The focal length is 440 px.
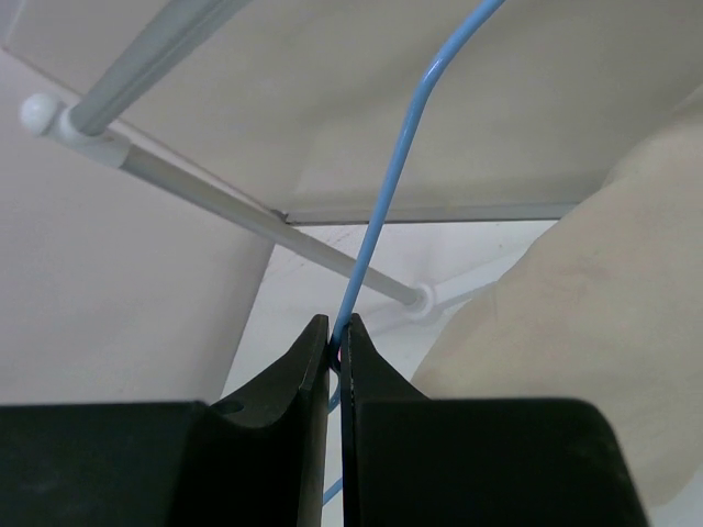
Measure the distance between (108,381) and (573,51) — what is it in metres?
0.867

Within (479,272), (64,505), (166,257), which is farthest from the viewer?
(166,257)

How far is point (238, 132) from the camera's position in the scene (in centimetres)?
67.2

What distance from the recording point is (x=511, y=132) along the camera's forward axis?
0.457 m

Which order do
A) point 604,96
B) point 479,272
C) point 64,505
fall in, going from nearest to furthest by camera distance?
point 64,505 < point 604,96 < point 479,272

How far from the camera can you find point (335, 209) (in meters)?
0.848

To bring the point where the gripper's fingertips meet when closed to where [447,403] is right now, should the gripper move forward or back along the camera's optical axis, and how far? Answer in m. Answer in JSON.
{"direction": "back", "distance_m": 0.116}

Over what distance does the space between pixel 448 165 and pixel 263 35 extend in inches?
10.65

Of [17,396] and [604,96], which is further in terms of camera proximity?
[17,396]

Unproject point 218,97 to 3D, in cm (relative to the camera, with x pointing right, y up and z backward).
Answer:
(-18.4, 23.0, -58.6)

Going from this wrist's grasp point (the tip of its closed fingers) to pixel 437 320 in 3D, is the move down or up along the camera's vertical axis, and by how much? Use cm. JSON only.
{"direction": "down", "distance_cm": 5.5}

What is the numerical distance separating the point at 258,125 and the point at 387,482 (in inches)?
25.74

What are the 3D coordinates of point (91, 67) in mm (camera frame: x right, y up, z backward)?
(-379, 288, -620)

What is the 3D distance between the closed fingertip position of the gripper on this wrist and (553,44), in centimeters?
31.3

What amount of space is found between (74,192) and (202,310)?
1.076 feet

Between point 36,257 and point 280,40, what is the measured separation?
0.564m

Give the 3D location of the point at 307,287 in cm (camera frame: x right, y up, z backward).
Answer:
(-8.9, -3.9, -82.7)

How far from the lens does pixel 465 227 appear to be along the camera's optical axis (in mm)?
641

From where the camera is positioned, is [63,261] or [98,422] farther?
[63,261]

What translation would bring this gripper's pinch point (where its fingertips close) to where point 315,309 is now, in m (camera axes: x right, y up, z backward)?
(-0.063, -0.057, -0.637)

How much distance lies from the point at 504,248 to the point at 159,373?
699 mm

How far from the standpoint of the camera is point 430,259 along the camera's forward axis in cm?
66.1

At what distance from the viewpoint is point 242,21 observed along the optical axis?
0.425 metres

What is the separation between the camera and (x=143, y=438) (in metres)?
0.032

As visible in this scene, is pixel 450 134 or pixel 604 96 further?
pixel 450 134

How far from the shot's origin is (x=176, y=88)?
1.971ft

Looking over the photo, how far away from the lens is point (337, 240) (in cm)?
82.0
